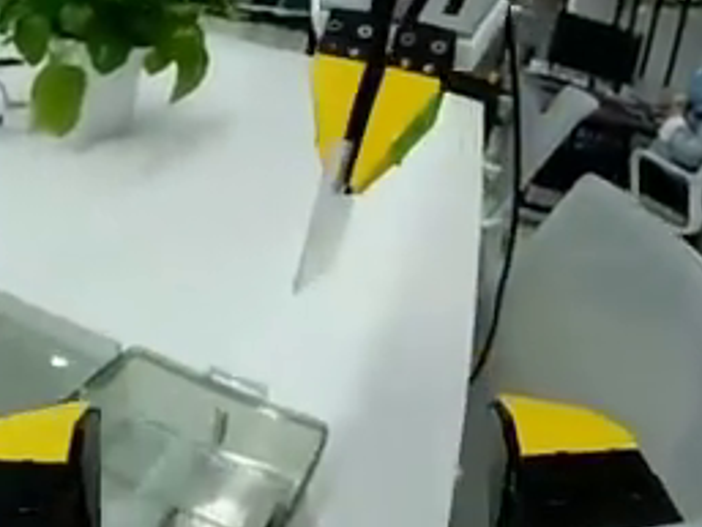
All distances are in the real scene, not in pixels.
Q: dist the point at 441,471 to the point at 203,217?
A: 35.3 cm.
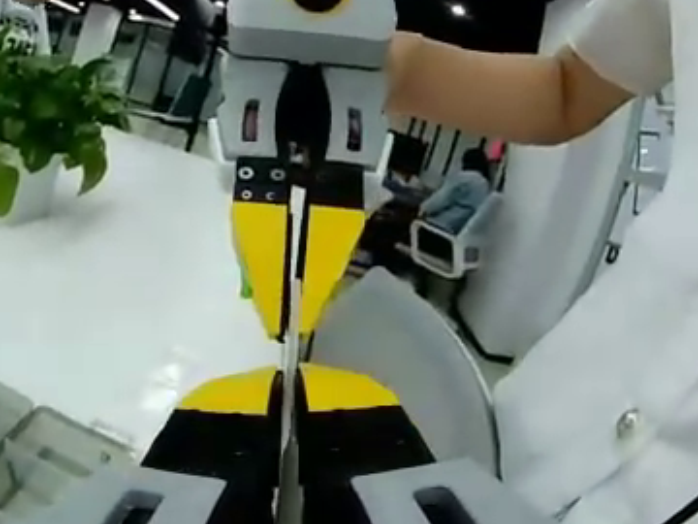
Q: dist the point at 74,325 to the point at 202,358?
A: 15.6 cm.
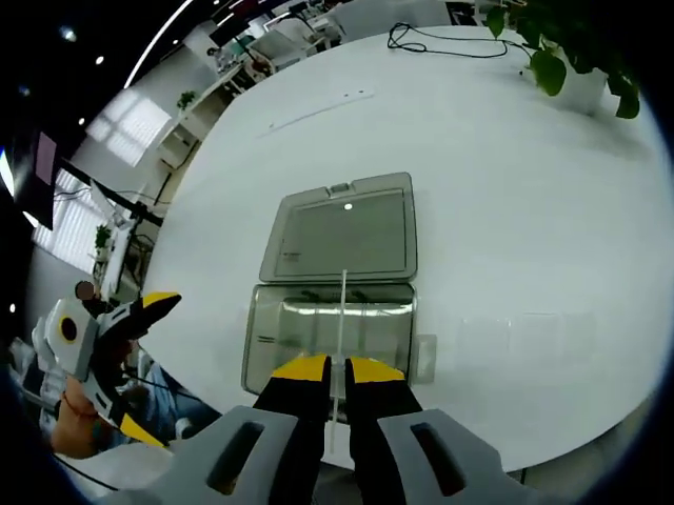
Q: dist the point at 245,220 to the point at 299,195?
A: 13.9 cm.
